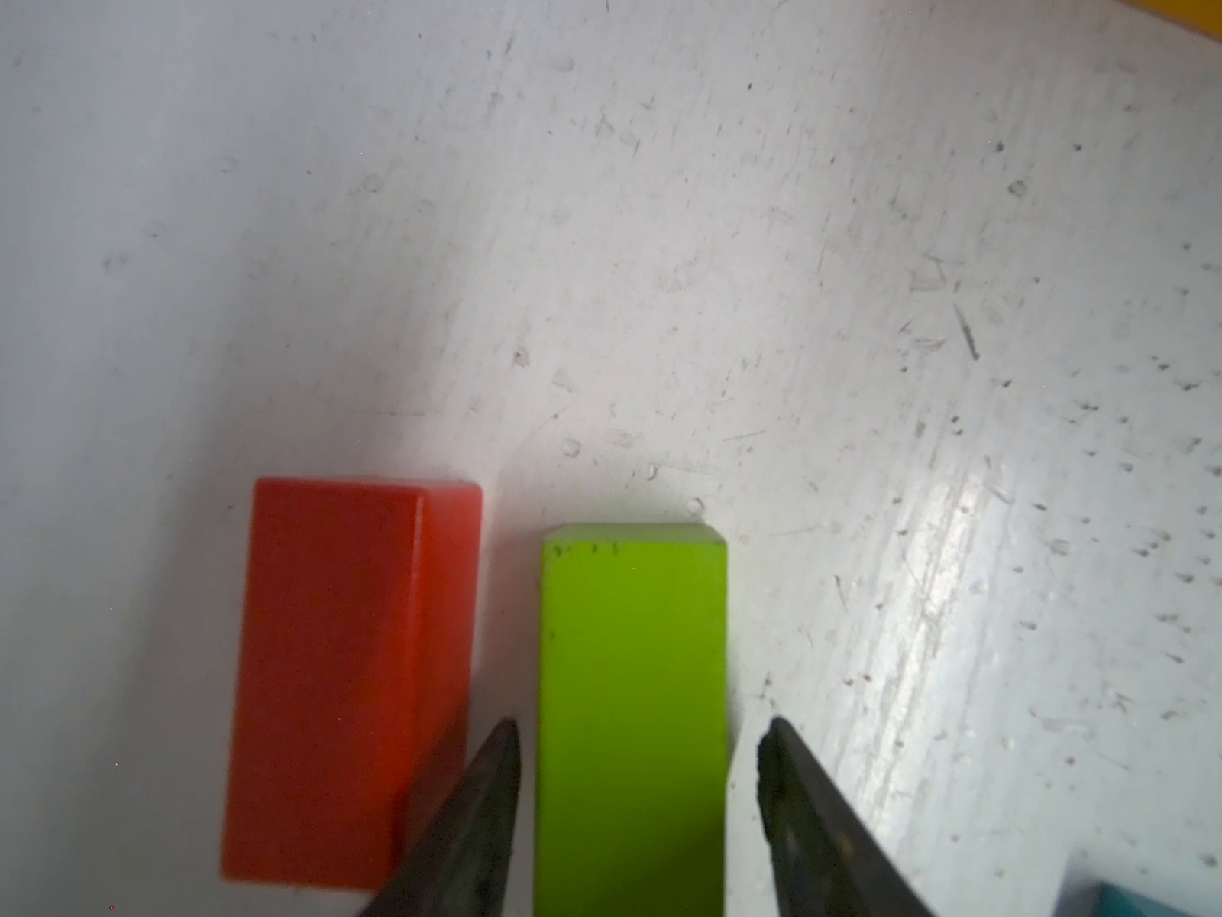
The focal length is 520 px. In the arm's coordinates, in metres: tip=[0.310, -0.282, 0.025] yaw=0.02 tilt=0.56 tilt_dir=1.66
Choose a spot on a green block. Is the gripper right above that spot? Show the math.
Green block: at (635, 708)
Going straight down, the gripper lands at: (639, 739)
Offset right in the image ≈ 0.000 m
Offset up in the image ≈ 0.012 m
Image right, in the arm's axes = (cos(yaw), sin(yaw)) = (cos(0.02), sin(0.02)) = (1.000, 0.020)
Image up, in the arm's axes = (-sin(yaw), cos(yaw)) = (-0.020, 1.000)
Move = offset right · image right + offset up · image up = 0.000 · (1.000, 0.020) + 0.012 · (-0.020, 1.000) = (0.000, 0.012) m
Target = tip + move = (0.310, -0.282) + (0.000, 0.012) = (0.310, -0.270) m
Distance to move = √(0.000² + 0.012²) = 0.012 m
Lined up (within 0.02 m)? 0.012 < 0.02, so yes
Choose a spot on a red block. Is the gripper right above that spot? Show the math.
Red block: at (364, 552)
Going straight down, the gripper lands at: (639, 739)
Offset right in the image ≈ -0.042 m
Offset up in the image ≈ 0.034 m
Image right, in the arm's axes = (cos(yaw), sin(yaw)) = (cos(0.02), sin(0.02)) = (1.000, 0.020)
Image up, in the arm's axes = (-sin(yaw), cos(yaw)) = (-0.020, 1.000)
Move = offset right · image right + offset up · image up = -0.042 · (1.000, 0.020) + 0.034 · (-0.020, 1.000) = (-0.043, 0.033) m
Target = tip + move = (0.310, -0.282) + (-0.043, 0.033) = (0.267, -0.249) m
Distance to move = √((-0.043)² + 0.033²) = 0.054 m
Lined up (within 0.02 m)? 0.054 ≥ 0.02, so no
